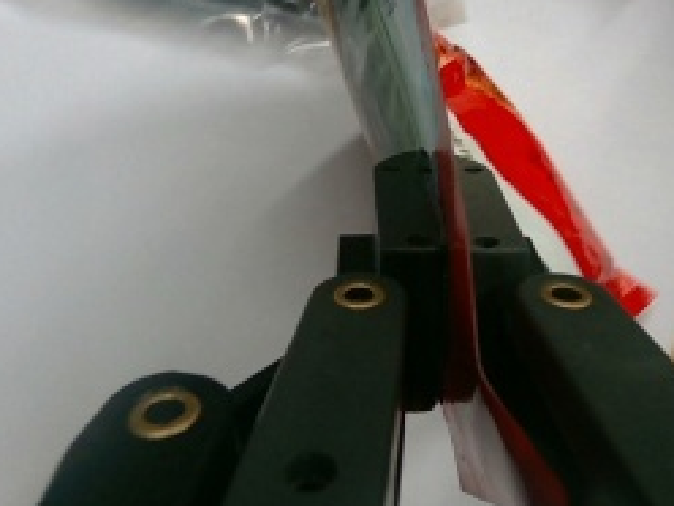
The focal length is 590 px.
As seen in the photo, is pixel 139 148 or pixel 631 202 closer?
pixel 139 148

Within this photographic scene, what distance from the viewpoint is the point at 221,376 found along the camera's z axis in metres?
0.186

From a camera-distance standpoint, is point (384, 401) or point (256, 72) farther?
point (256, 72)

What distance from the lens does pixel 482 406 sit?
3.14 inches

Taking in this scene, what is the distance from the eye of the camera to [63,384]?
0.580 feet

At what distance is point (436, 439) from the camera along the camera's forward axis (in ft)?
0.619

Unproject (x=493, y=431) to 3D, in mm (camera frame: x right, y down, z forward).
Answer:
(21, 24, 77)

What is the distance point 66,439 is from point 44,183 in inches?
3.47

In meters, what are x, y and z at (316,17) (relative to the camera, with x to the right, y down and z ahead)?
(-0.009, -0.104, 0.258)

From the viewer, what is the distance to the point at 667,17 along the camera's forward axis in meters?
0.351

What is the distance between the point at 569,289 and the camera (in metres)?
0.078

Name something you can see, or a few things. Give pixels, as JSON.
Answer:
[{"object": "packet", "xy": [389, 55]}]

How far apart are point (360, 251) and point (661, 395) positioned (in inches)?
2.20

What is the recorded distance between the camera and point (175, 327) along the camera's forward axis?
0.628ft

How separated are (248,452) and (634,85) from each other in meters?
0.323

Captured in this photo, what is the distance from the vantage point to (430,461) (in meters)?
0.185

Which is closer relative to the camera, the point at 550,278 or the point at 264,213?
the point at 550,278

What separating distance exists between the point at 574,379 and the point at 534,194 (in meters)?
0.196
